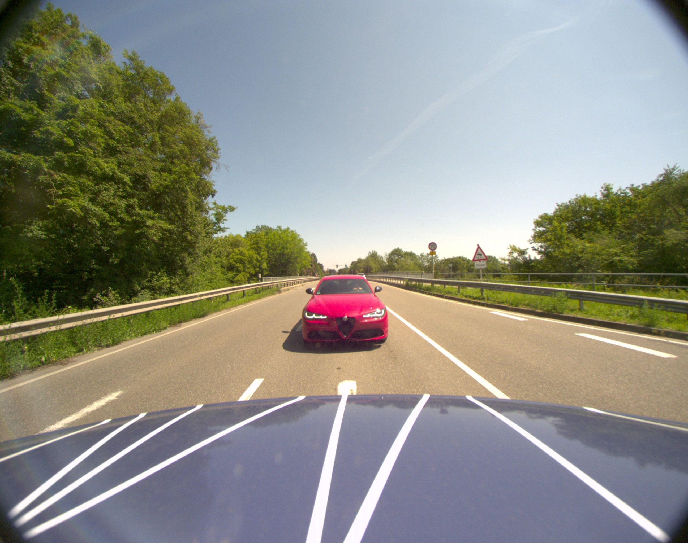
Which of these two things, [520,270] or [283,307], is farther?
[520,270]

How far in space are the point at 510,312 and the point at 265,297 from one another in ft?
44.3

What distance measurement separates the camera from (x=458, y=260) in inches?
3059

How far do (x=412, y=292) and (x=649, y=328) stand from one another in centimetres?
1290

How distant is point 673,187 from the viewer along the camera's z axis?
16775 millimetres

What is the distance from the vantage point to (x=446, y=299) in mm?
12977

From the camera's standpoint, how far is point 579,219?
2507 centimetres

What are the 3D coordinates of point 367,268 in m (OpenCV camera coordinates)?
(7.06, -1.62, 76.84)

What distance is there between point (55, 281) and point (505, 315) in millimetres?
17733

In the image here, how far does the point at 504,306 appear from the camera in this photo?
9.36 metres

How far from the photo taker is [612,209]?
2424cm

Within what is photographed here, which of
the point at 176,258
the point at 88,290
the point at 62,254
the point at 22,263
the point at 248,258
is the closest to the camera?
the point at 22,263

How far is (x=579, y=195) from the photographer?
2446cm

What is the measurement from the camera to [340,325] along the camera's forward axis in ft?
15.7

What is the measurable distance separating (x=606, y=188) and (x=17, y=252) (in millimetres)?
39825

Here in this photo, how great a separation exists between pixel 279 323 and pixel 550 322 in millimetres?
8374

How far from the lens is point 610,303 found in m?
6.69

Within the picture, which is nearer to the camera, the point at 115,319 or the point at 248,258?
the point at 115,319

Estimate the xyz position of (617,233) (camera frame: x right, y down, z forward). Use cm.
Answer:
(2486, -370, 2204)

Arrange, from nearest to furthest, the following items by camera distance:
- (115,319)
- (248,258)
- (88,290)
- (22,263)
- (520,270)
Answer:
(115,319) → (22,263) → (88,290) → (520,270) → (248,258)

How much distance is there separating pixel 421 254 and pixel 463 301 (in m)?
67.1

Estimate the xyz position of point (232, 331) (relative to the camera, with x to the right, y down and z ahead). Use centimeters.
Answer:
(-332, 169, 714)

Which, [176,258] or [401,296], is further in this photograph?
[401,296]
